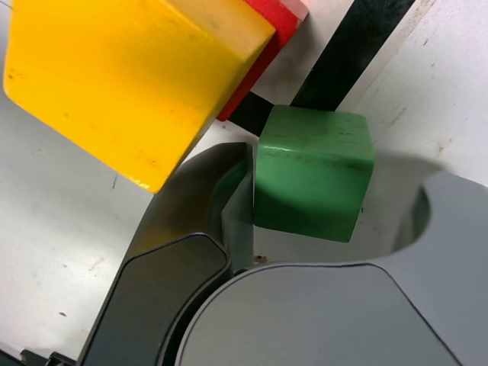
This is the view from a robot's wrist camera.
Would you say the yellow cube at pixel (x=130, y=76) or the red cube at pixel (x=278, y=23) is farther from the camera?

red cube

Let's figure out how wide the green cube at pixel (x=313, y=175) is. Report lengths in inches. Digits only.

1.4

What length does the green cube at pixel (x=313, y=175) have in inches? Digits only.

2.0

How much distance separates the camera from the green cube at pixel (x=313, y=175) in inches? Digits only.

3.8

